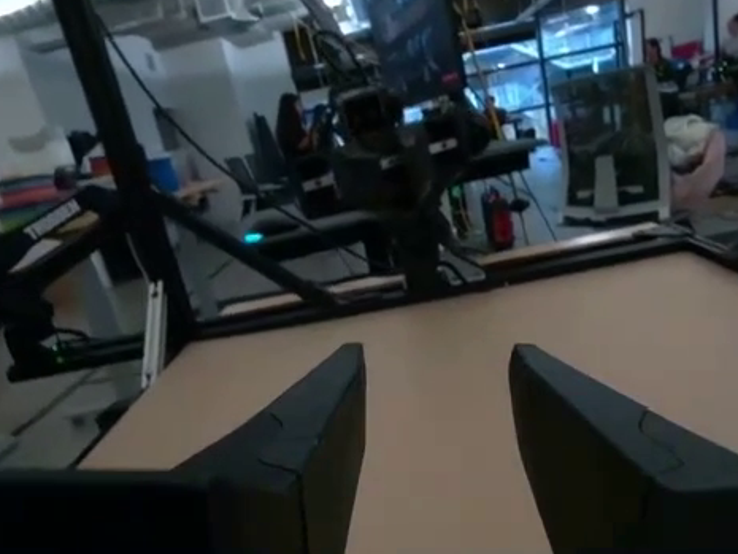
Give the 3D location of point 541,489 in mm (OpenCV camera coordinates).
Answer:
(30, 37, 88)

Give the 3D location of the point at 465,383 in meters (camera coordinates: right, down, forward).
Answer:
(0.092, 0.100, 0.482)

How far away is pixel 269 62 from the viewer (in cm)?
454.0

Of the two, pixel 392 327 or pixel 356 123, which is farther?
pixel 392 327

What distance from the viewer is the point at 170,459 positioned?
0.465 meters

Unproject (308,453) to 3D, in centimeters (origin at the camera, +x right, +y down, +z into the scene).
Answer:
(-0.7, 2.1, 6.2)

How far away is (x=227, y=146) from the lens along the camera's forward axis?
4653 mm

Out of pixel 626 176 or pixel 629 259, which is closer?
pixel 629 259

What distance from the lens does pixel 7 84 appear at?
13.023ft

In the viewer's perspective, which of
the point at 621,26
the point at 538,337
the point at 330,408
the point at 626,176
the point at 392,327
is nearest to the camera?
the point at 330,408

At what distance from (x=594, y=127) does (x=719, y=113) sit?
7.127ft

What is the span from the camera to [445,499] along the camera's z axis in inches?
13.56

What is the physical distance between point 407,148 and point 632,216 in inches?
80.38

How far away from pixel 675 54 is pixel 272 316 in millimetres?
4612

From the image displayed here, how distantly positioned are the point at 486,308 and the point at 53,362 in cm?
64.3

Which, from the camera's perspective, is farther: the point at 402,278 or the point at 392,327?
the point at 402,278

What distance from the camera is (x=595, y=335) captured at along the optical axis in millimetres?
515

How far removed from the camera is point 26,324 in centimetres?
75.9

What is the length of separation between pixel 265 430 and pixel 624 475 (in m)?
0.046

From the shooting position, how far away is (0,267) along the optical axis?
687 mm

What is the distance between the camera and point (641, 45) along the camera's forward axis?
4.131 meters

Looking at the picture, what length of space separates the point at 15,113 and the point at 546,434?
192.19 inches

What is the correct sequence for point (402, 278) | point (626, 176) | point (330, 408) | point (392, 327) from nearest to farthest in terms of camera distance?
point (330, 408) → point (392, 327) → point (402, 278) → point (626, 176)
